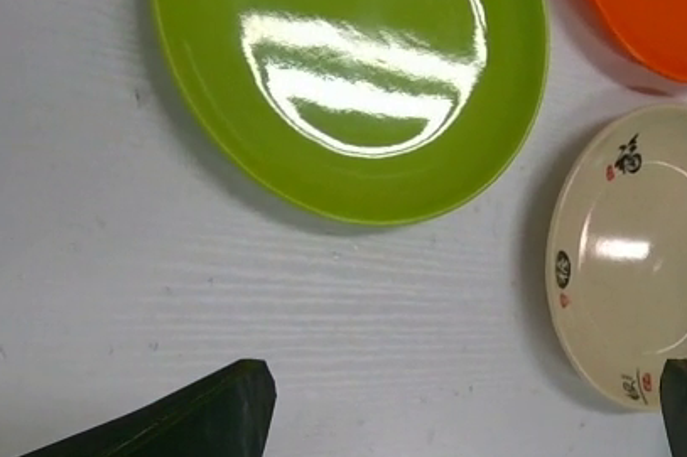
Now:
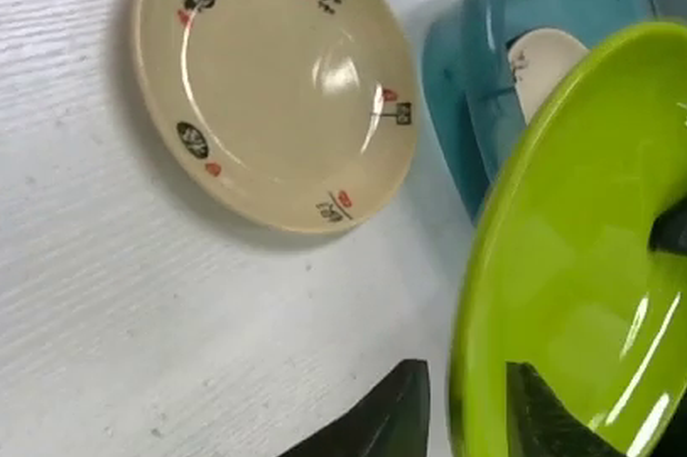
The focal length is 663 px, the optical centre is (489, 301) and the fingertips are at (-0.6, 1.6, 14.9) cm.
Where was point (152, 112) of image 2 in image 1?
[551, 230]
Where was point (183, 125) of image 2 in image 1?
[562, 254]
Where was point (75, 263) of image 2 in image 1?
[419, 319]
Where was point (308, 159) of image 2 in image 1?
[634, 330]
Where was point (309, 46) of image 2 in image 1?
[686, 238]
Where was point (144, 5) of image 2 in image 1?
[593, 150]
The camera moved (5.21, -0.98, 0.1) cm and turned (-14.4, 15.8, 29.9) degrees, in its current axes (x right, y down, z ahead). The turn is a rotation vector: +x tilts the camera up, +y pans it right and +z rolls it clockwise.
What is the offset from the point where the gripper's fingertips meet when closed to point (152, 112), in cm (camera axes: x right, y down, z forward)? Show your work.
Match in image 1: (551, 230)
Lens distortion: small
Corrected for the turn = (551, 230) rotated by (14.4, -15.8, -29.9) degrees = (279, 82)
Parallax in x = 279 - 152 = 127 px
Pixels from centre = 279 - 489 = -210 px
Depth = (focal length * move right - pixels from centre * move ahead) / parallax = (663 * 5.21 - (-210) * 0.1) / 127 = (3454.23 - (-21)) / 127 = 3475.23 / 127 = 27.4 cm
Right of the camera: about -14.1 cm
Down from the camera: about -7.9 cm
From the fingertips = (right, down, depth) - fingertips = (-14.1, -7.9, 27.4) - (-0.6, 1.6, 14.9) = (-13.5, -9.5, 12.5) cm
Between the fingers? no
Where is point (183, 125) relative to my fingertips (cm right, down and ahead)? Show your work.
Match in image 1: (562, 254)
Lens distortion: small
Corrected for the turn = (562, 254) rotated by (14.4, -15.8, -29.9) degrees = (303, 101)
Parallax in x = 303 - 183 = 120 px
Pixels from centre = 303 - 489 = -186 px
Depth = (focal length * move right - pixels from centre * move ahead) / parallax = (663 * 5.21 - (-186) * 0.1) / 120 = (3454.23 - (-18.6)) / 120 = 3472.83 / 120 = 28.9 cm
Right of the camera: about -13.5 cm
Down from the camera: about -7.7 cm
From the fingertips = (right, down, depth) - fingertips = (-13.5, -7.7, 28.9) - (-0.6, 1.6, 14.9) = (-12.9, -9.3, 14.0) cm
Between the fingers? no
